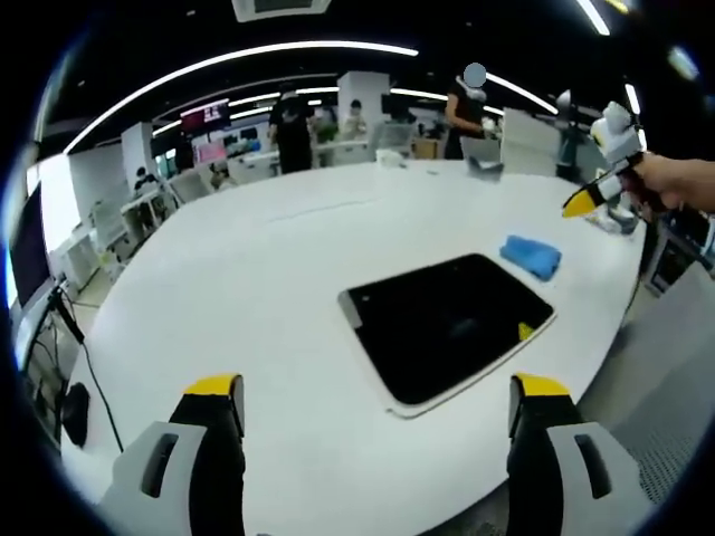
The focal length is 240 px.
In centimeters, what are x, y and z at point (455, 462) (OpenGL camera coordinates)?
(6.2, -13.7, -12.1)

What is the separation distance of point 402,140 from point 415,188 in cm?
267.5

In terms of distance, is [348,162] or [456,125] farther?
[348,162]

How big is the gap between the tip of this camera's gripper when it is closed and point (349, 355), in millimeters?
93

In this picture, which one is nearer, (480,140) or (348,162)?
(480,140)

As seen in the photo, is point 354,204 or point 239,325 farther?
point 354,204

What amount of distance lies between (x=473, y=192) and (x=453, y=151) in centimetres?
112.6

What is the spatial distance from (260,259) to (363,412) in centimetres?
29.8

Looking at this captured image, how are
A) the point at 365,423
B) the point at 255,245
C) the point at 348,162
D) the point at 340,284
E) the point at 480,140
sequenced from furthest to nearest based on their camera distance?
the point at 348,162 → the point at 480,140 → the point at 255,245 → the point at 340,284 → the point at 365,423

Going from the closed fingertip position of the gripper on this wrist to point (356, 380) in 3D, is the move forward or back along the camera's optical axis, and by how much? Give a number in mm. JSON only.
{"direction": "forward", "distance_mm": 65}

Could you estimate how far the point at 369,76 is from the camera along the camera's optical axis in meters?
4.32

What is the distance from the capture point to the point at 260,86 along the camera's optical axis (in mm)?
3716

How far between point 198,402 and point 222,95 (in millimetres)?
6216

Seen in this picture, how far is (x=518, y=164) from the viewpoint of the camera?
3.460ft

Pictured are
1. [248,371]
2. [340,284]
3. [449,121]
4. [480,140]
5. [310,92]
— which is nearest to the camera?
[248,371]

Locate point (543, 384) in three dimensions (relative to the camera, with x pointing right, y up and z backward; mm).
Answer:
(80, -52, -78)

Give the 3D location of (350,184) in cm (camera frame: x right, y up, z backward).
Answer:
(-6.4, 29.3, -75.5)

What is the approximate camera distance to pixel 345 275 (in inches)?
12.61

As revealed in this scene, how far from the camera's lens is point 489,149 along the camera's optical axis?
1.34 meters

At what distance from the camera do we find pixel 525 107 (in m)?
3.55

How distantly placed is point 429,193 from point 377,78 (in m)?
5.86

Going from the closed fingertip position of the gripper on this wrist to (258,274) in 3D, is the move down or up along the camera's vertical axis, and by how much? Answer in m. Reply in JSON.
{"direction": "up", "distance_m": 0.048}

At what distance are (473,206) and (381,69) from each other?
604.1 centimetres

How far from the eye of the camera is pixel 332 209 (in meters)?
0.55

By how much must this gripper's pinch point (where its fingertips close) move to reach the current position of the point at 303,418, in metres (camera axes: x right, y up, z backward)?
(-0.050, -0.066, -0.033)

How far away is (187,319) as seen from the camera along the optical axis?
0.24 metres

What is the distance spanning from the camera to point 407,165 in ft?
3.54
